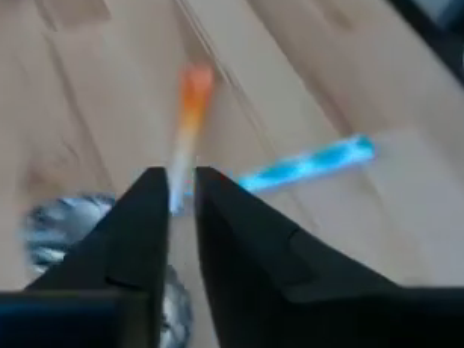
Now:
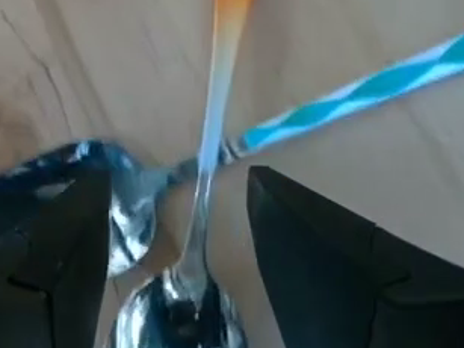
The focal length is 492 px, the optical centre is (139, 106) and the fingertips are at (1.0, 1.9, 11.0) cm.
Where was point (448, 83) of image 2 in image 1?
[316, 181]
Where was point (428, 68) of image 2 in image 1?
[302, 166]
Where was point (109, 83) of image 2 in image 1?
[112, 162]
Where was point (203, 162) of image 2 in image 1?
[171, 206]
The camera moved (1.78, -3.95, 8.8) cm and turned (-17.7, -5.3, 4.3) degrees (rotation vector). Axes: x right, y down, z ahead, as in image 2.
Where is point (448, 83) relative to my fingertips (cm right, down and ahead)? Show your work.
In image 1: (316, 181)
Lens distortion: small
With the camera's turn undone = (316, 181) rotated by (17.7, 5.3, -4.3) degrees = (370, 12)
Shift in x = 370 - 448 = -78 px
Pixels from centre = 370 - 139 = 231 px
Depth = (focal length · move right - pixels from centre · move ahead) / shift = (492 · 1.78 - 231 · 8.8) / (-78) = (875.76 - 2032.8) / (-78) = -1157.04 / (-78) = 14.8 cm
Right of the camera = (x - centre x) · depth / focal length = (448 - 139) · 14.8 / 492 = 9.3 cm
Down from the camera = (y - centre y) · depth / focal length = (83 - 106) · 14.8 / 492 = -0.7 cm
Offset = (right, down, depth) - fingertips = (9.3, -0.7, 14.8) - (1.0, 1.9, 11.0) = (8.3, -2.6, 3.8) cm
Between the fingers? no
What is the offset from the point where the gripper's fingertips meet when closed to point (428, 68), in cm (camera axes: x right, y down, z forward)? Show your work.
In image 1: (302, 166)
Lens distortion: small
With the camera's turn undone = (302, 166) rotated by (17.7, 5.3, -4.3) degrees = (356, -3)
Shift in x = 356 - 428 = -72 px
Pixels from centre = 356 - 139 = 217 px
Depth = (focal length · move right - pixels from centre · move ahead) / shift = (492 · 1.78 - 217 · 8.8) / (-72) = (875.76 - 1909.6) / (-72) = -1033.84 / (-72) = 14.4 cm
Right of the camera = (x - centre x) · depth / focal length = (428 - 139) · 14.4 / 492 = 8.5 cm
Down from the camera = (y - centre y) · depth / focal length = (68 - 106) · 14.4 / 492 = -1.1 cm
Offset = (right, down, depth) - fingertips = (8.5, -1.1, 14.4) - (1.0, 1.9, 11.0) = (7.5, -3.0, 3.4) cm
Between the fingers? no
